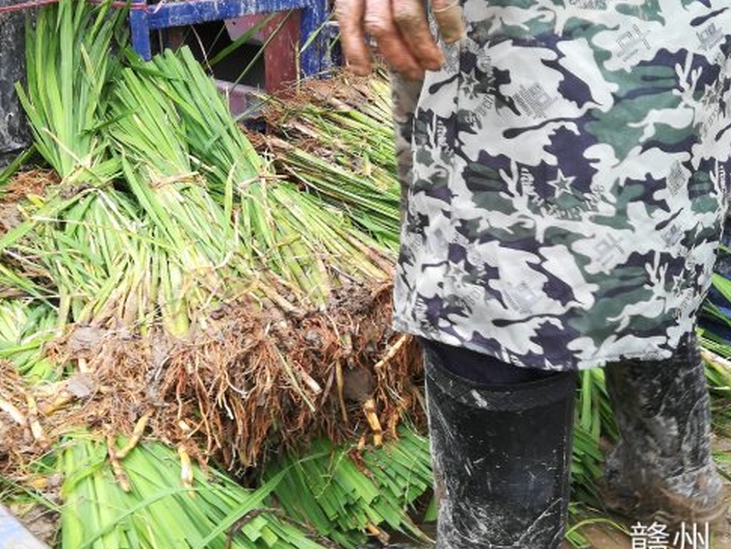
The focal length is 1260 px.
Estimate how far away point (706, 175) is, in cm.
128.0
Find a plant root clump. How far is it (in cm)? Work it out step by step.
Location: (253, 376)
Endpoints: (91, 391), (416, 367)
Size in pixels = sqrt((416 - 91)**2 + (391 - 367)**2) = 326 px
Physical size ~ 39.9 cm
Distance = focal length * physical size / size in pixels = 1260 * 39.9 / 326 = 154.2 cm
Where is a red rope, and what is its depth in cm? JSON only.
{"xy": [11, 8], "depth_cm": 189.9}
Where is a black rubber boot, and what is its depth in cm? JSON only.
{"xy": [483, 515], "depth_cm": 141.9}
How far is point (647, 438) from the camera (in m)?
1.655
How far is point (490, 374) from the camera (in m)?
1.340
